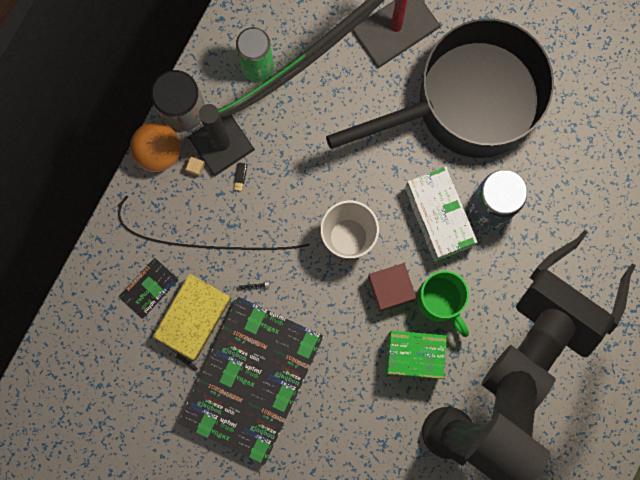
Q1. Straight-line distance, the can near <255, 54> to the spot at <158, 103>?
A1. 0.17 m.

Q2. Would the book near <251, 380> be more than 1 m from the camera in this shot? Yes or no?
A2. Yes.

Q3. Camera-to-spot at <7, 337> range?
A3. 2.45 m.

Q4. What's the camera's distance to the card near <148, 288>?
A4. 1.86 m.

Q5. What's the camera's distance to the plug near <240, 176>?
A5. 1.87 m.

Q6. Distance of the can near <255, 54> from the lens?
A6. 1.77 m.

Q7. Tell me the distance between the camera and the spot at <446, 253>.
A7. 1.79 m.

